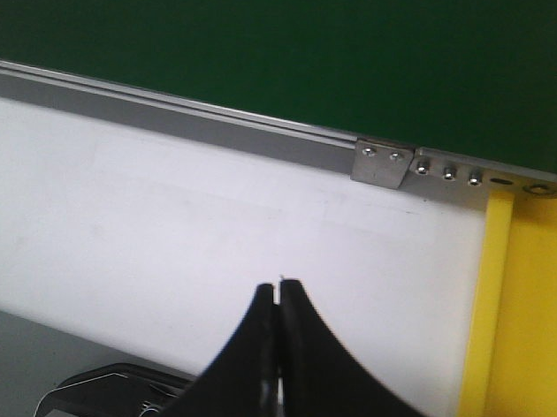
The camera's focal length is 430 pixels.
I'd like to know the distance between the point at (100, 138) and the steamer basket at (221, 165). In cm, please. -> no steamer basket visible
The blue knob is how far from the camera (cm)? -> not in view
Give the pixel coordinates of the yellow tray. -> (517, 305)
Length of the straight line joining the point at (101, 246) and the point at (95, 132) (cm)? -> 9.4
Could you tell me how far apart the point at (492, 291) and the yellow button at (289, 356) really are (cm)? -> yellow button not found
